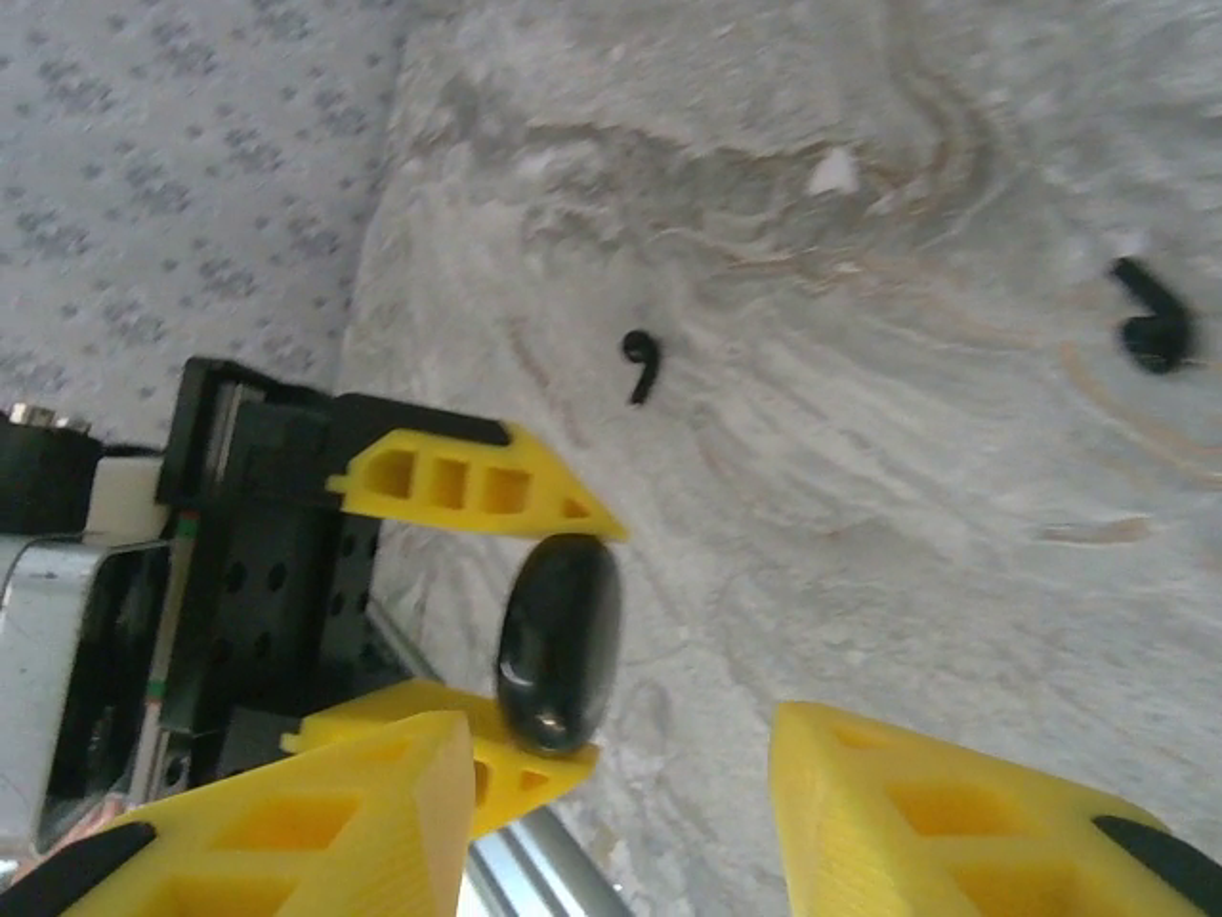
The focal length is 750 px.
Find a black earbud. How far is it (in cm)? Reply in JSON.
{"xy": [642, 348], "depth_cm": 32.4}
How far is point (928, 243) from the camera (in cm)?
23.0
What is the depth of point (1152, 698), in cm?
17.0
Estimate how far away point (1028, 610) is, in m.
0.194
